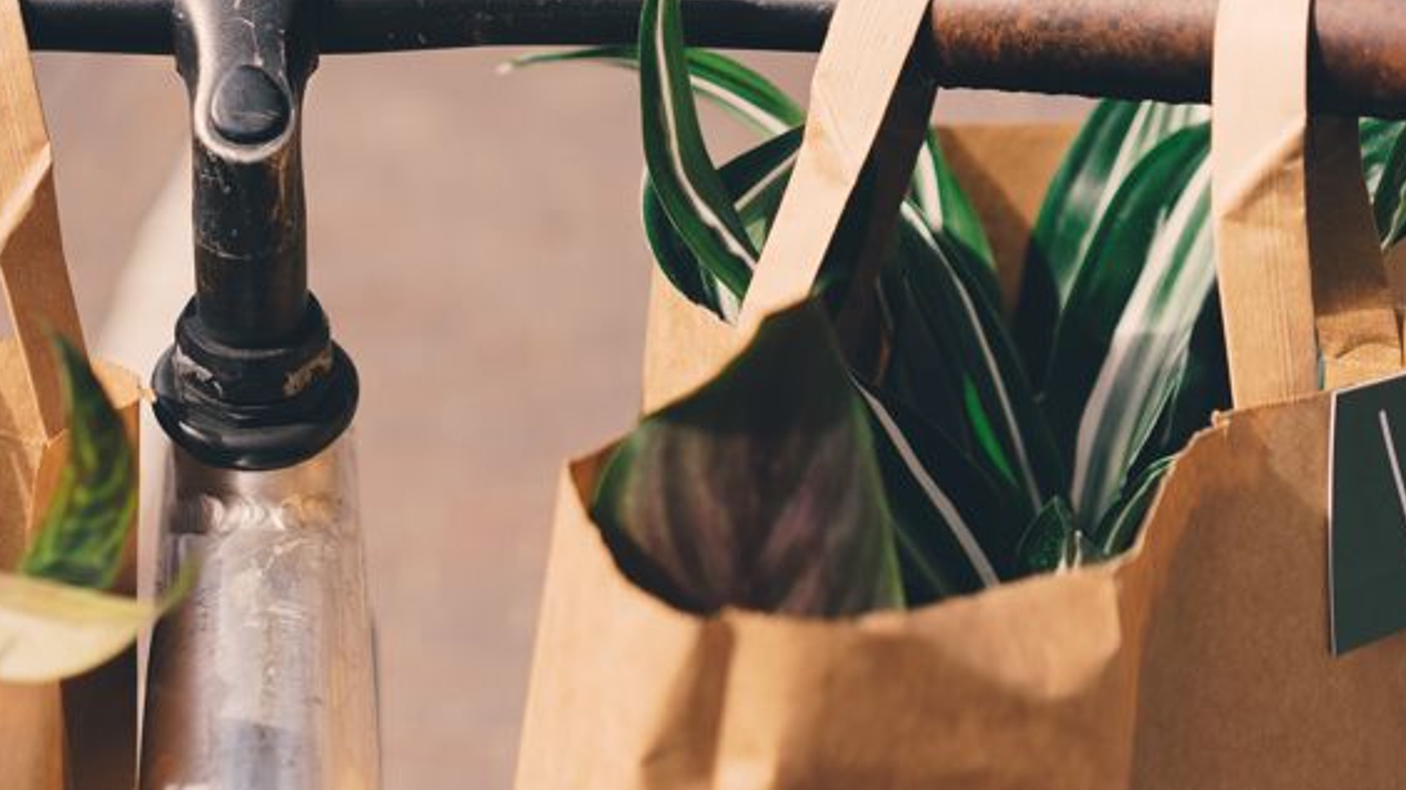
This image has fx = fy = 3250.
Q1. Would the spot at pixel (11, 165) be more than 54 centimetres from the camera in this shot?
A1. yes

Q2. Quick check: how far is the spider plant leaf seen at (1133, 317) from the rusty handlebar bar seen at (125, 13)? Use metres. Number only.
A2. 0.26

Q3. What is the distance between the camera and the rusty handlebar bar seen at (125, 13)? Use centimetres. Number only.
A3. 76

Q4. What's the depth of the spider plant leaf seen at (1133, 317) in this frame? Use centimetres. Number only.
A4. 81

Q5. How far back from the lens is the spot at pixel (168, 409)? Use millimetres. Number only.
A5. 737

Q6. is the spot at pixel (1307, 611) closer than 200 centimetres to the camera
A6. yes

